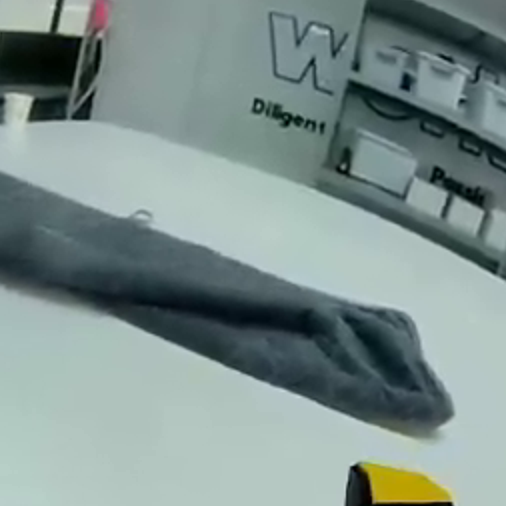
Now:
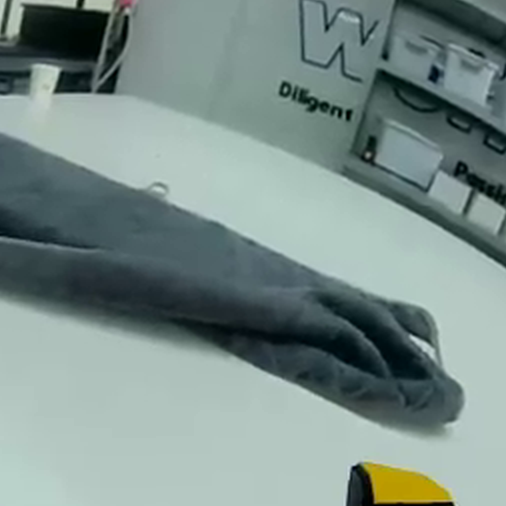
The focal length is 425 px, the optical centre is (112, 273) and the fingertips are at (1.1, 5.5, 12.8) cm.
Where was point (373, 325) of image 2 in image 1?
[363, 332]
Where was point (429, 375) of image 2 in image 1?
[419, 379]
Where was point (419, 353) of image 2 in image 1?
[408, 357]
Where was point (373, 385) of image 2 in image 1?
[366, 391]
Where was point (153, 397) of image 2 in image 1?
[149, 410]
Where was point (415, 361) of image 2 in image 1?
[405, 365]
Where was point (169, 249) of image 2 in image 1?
[165, 265]
